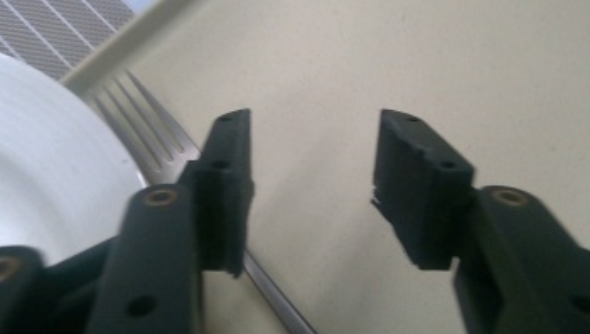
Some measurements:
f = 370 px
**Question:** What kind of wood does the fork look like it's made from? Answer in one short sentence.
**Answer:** The fork isn't wooden; it looks like silver metal.

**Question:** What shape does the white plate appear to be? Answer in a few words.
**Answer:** Round, with a curved edge

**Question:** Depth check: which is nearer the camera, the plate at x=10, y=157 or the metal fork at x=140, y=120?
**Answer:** The plate

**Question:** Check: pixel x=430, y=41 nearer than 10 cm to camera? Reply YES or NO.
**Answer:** NO

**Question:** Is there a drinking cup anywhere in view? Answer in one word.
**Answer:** No

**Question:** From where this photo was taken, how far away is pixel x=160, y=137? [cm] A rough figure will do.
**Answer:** 16 cm

